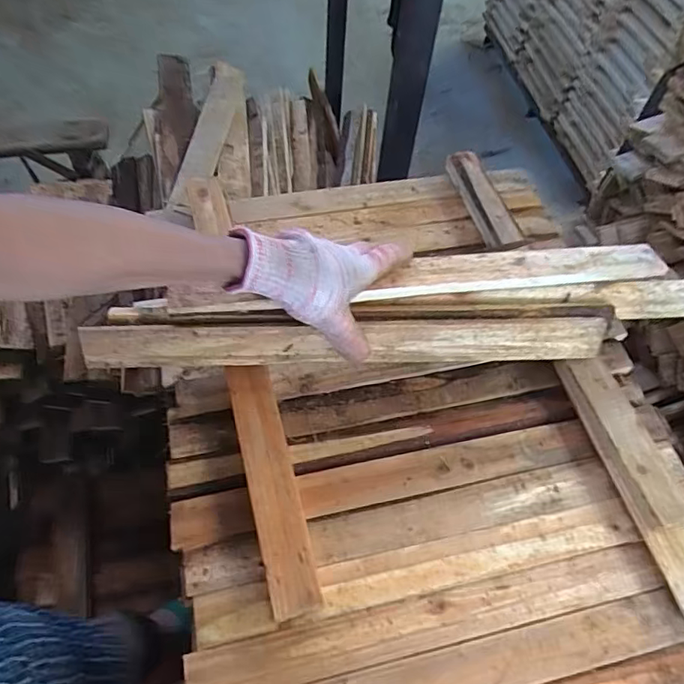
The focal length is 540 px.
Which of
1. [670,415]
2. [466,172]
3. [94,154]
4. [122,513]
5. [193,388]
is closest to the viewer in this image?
[193,388]

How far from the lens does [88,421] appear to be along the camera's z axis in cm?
143.4

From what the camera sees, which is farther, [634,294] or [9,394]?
[9,394]

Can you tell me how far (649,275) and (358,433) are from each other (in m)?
0.345

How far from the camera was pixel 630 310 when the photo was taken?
1.862ft

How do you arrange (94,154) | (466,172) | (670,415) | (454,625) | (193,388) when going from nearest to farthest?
(454,625), (193,388), (466,172), (670,415), (94,154)

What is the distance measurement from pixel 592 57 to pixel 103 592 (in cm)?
263.8

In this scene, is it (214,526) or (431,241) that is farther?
(431,241)

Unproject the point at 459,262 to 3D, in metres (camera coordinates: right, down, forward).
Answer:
(0.117, -0.080, 0.533)

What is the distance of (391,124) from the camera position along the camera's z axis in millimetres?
986

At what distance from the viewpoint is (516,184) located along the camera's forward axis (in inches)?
28.97

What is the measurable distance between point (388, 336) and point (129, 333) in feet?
0.776

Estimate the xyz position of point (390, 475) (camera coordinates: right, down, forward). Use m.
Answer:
(0.046, 0.127, 0.513)

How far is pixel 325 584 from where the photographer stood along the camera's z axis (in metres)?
0.462

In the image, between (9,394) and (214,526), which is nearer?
(214,526)

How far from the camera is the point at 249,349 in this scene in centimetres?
50.0

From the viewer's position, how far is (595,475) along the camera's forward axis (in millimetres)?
525

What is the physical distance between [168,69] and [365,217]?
0.932 meters

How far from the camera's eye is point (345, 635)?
1.447 feet

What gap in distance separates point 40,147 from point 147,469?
169.4 cm

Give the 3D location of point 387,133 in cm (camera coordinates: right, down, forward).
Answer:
(8.7, -39.8, 102.6)

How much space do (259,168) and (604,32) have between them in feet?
5.995

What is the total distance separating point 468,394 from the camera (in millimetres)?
568
